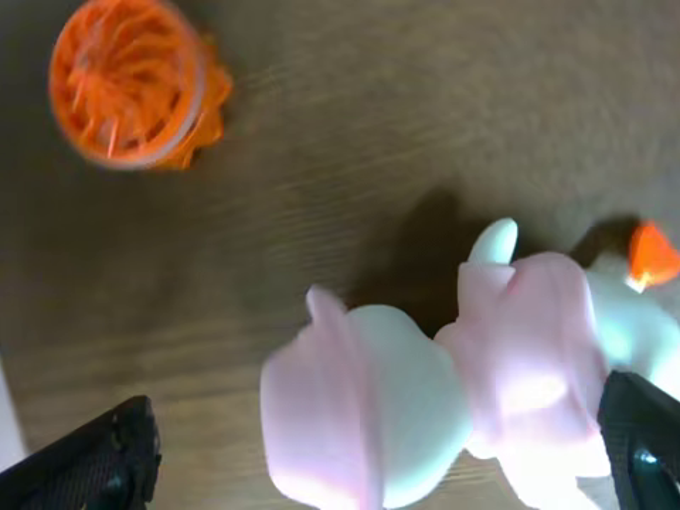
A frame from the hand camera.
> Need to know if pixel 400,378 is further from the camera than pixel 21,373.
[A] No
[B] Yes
A
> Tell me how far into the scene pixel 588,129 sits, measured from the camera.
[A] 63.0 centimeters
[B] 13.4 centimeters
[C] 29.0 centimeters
B
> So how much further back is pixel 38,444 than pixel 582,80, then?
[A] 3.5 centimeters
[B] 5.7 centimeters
B
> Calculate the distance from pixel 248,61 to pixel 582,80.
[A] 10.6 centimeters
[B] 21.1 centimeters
A
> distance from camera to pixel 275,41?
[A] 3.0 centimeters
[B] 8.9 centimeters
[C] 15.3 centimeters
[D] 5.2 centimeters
C
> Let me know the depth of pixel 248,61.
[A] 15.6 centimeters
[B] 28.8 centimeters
A
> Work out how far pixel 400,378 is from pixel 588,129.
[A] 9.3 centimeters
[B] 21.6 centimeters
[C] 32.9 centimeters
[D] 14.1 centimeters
A
